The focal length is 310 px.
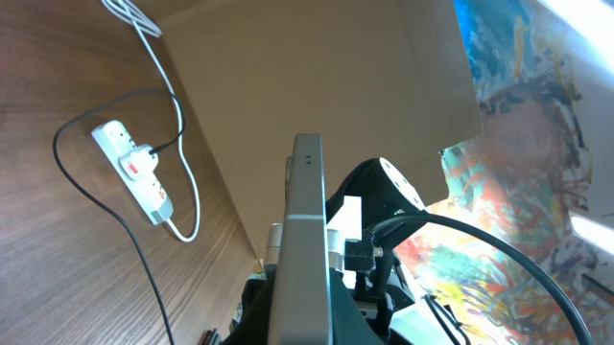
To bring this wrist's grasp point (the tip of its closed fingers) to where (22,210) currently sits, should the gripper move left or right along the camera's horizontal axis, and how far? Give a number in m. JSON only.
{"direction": "left", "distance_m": 0.345}

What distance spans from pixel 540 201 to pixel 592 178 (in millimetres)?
354

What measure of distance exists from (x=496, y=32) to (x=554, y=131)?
792mm

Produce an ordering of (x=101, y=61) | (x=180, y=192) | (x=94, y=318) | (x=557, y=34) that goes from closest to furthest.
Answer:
(x=94, y=318) < (x=101, y=61) < (x=180, y=192) < (x=557, y=34)

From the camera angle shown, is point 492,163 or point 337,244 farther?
point 492,163

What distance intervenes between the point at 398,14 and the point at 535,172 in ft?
6.556

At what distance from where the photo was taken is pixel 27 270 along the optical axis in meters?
0.357

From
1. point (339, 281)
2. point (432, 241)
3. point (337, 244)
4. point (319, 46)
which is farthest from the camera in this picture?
point (432, 241)

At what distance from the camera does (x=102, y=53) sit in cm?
60.5

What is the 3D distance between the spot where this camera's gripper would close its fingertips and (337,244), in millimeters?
63

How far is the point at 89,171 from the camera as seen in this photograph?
48.6 centimetres

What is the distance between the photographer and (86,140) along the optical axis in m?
0.501

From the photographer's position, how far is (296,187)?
0.084 metres

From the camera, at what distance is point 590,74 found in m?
2.009

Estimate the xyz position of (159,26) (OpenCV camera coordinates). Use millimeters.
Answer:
(-408, -406, 851)

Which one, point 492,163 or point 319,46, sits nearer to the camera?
point 319,46

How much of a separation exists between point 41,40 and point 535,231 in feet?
9.475

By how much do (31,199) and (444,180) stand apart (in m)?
0.936

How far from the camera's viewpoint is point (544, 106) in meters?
2.089

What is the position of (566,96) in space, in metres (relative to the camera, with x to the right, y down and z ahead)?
(1.731, -0.516, 2.055)

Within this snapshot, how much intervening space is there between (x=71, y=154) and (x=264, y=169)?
0.543 m

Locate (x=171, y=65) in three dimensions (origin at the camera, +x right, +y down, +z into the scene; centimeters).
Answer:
(-38.3, -30.4, 87.0)

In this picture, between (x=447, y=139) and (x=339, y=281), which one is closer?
(x=339, y=281)

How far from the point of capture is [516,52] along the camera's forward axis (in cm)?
204.2

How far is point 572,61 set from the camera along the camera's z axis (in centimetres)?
200.6

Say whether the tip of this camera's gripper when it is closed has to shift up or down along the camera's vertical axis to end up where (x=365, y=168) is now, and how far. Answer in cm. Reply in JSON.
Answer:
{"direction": "up", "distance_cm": 3.8}

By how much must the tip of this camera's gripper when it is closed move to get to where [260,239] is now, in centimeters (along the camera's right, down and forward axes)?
(-15.4, 18.3, 93.1)
